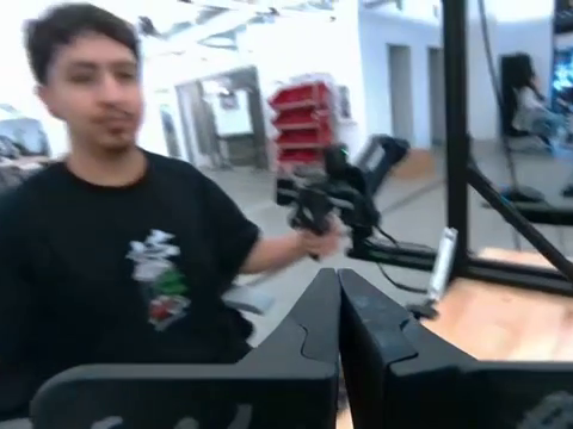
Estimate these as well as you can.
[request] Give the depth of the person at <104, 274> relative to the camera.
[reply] roughly 63.9 centimetres
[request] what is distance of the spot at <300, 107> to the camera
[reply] roughly 481.4 centimetres
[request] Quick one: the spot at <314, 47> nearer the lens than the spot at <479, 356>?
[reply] no
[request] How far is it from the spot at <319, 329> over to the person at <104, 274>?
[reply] roughly 64.7 centimetres
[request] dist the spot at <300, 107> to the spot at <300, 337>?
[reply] roughly 493.5 centimetres
